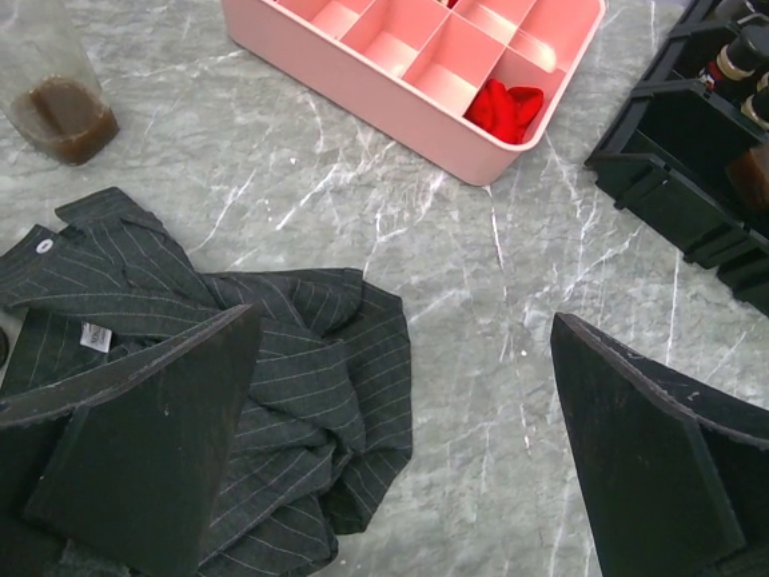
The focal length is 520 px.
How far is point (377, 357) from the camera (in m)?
0.40
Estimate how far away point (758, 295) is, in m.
0.51
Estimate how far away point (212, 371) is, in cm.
11.7
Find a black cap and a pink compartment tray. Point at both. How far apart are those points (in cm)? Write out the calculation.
Black cap: pixel (754, 48), depth ~ 51.3 cm
Pink compartment tray: pixel (381, 43), depth ~ 51.6 cm
Difference across the image ~ 37.1 cm
Depth difference = 51.6 - 51.3 = 0.3 cm
Total distance = sqrt(difference across the image**2 + depth difference**2) = sqrt(37.1**2 + 0.3**2) = 37.1 cm
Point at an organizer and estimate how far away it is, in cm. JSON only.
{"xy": [696, 209], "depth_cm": 47.4}
